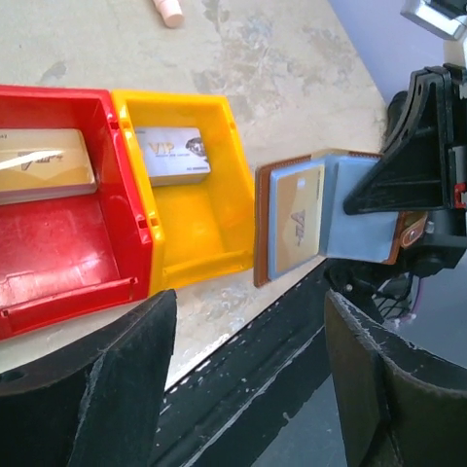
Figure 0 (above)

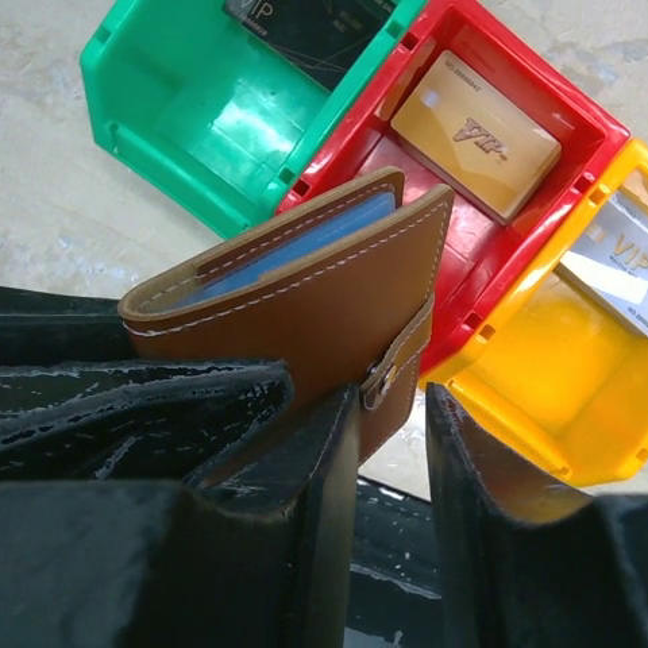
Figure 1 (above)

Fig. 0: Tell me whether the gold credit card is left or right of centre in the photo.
left
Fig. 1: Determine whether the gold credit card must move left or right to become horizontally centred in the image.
left
